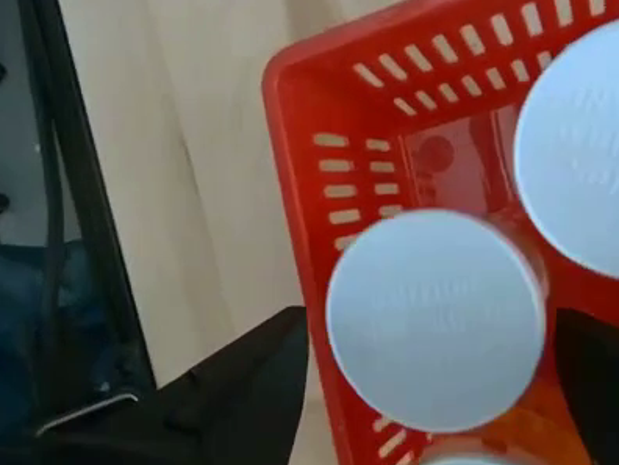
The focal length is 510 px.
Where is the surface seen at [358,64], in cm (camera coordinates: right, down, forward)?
(1.2, -4.0, 12.3)

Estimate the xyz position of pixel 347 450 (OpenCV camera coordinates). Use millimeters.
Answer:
(9, 50, 115)

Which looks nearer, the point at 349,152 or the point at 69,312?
the point at 349,152

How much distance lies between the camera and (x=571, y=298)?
0.141 meters

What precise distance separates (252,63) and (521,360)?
0.510 feet

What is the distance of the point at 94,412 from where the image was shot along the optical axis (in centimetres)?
21.2

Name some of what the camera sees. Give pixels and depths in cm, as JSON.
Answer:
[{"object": "standing bottle", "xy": [436, 320], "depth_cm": 8.5}]

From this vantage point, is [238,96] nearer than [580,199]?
No

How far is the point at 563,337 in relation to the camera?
0.093 metres

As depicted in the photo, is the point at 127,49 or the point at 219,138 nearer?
the point at 219,138

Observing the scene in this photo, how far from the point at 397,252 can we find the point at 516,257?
2.0 centimetres

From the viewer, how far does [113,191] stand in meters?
0.239

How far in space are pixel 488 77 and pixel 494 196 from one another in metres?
0.037

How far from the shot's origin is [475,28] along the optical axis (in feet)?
0.363

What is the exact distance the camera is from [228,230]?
0.208 metres

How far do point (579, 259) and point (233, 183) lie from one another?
14.7cm

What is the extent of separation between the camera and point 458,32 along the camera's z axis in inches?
4.37

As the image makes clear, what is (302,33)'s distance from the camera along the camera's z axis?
0.607 ft
